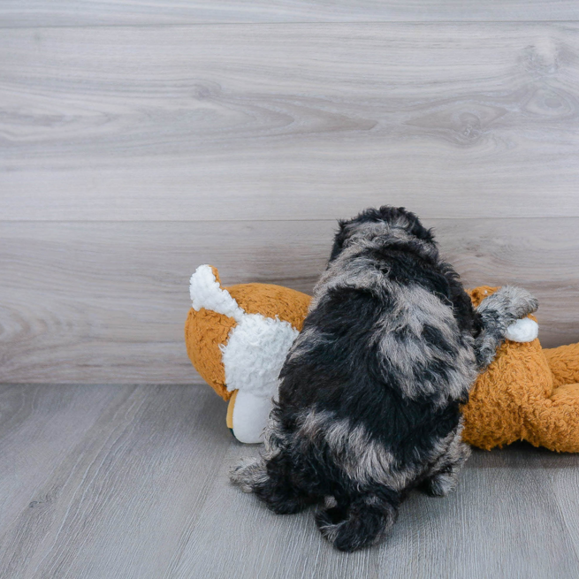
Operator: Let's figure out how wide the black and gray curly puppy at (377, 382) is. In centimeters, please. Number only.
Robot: 16.1
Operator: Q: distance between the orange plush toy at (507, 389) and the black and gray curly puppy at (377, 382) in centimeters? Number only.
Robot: 16.8
